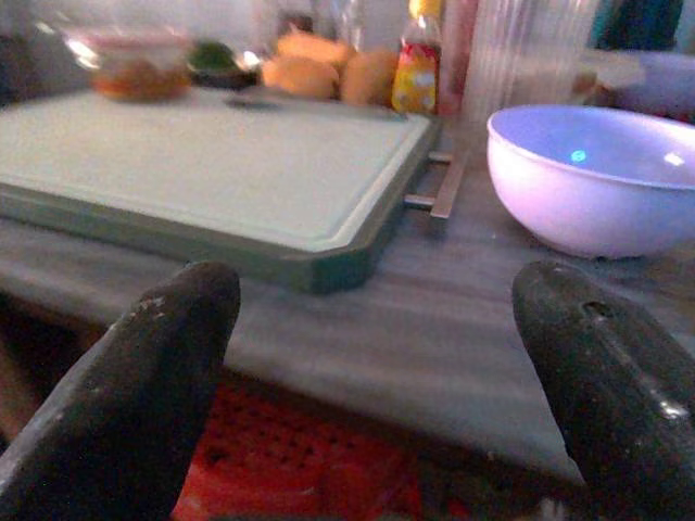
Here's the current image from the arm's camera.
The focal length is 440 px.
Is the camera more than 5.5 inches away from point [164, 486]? no
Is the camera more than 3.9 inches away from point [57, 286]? yes
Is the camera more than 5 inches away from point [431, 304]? yes
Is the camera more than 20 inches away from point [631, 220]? no
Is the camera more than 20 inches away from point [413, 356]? no
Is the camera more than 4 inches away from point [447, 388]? yes
